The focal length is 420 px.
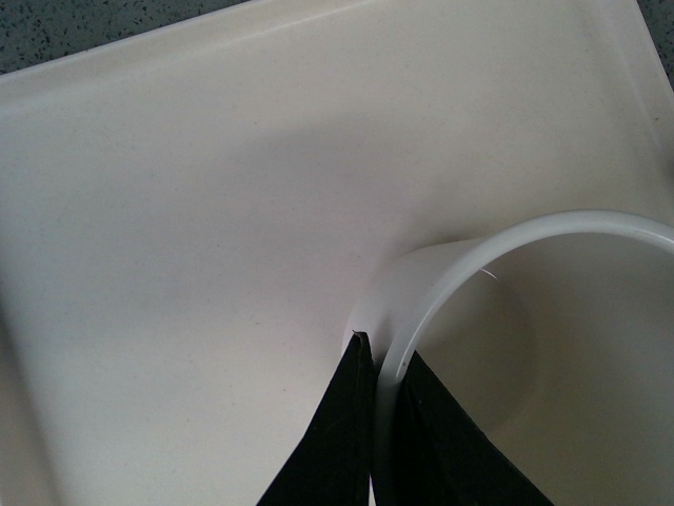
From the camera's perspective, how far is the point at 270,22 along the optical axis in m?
0.178

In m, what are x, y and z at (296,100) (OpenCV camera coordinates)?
(-0.017, -0.067, 0.178)

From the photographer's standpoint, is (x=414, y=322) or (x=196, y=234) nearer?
(x=414, y=322)

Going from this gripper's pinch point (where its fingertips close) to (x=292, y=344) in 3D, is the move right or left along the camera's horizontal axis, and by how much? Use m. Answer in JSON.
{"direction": "left", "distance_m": 0.026}

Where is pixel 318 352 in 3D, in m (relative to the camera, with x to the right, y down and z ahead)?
(-0.007, 0.037, 0.169)

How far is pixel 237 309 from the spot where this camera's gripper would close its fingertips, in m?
0.083

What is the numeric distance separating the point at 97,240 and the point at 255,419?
0.095m

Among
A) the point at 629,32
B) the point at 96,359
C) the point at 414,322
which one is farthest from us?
the point at 629,32

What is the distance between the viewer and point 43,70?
165 millimetres

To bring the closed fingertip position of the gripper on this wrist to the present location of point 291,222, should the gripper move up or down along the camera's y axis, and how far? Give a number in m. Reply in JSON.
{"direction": "up", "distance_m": 0.036}

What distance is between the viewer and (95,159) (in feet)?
0.559

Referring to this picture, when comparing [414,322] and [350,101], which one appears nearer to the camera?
[414,322]

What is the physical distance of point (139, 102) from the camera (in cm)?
17.4

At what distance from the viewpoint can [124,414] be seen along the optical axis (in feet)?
0.532

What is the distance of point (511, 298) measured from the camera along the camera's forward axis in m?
0.170

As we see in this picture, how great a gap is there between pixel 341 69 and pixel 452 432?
158 millimetres

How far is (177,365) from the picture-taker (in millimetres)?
165

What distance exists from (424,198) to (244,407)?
112 millimetres

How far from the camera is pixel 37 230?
0.167 metres

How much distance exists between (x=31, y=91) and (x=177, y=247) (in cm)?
8.6

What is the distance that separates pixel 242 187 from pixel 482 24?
129 millimetres

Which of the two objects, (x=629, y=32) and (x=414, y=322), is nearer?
(x=414, y=322)

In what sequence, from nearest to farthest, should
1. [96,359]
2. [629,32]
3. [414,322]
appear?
1. [414,322]
2. [96,359]
3. [629,32]

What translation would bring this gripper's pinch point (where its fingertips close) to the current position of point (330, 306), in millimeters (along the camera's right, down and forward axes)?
(-11, -2, 69)

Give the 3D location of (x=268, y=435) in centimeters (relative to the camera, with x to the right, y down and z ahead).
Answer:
(-2.7, 6.9, 16.4)

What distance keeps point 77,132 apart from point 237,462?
0.148 m

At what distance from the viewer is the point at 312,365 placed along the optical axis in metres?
0.168
